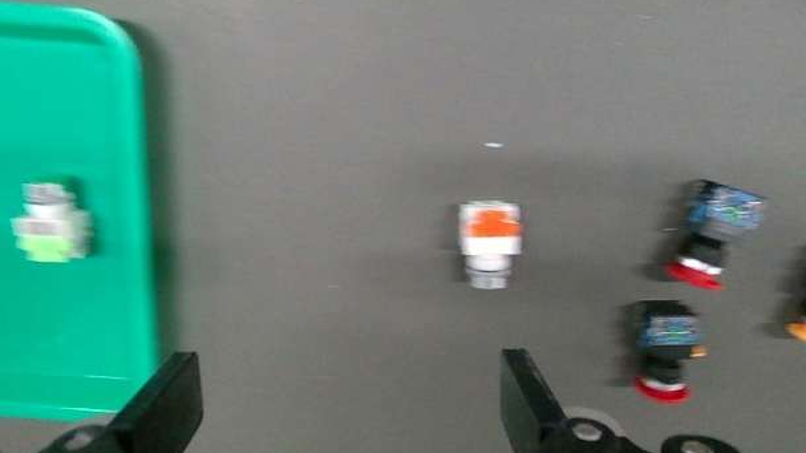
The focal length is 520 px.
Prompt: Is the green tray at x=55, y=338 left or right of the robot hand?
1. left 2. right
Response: 1.

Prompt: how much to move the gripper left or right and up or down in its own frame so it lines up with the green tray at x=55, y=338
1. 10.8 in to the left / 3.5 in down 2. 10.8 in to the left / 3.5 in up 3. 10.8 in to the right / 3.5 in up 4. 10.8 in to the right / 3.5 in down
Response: 1.

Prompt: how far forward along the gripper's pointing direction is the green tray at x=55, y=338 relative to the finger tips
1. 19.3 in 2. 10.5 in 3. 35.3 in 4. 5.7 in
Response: 2.

